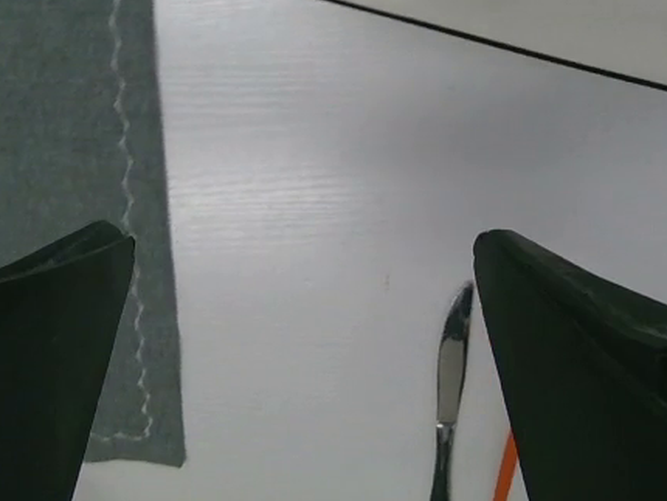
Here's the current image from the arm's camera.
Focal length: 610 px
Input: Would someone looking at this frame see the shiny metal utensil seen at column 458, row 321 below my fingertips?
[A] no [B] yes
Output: B
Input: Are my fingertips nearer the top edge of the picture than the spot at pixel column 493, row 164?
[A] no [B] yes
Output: A
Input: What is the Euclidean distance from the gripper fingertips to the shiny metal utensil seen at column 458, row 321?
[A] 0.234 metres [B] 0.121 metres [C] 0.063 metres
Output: A
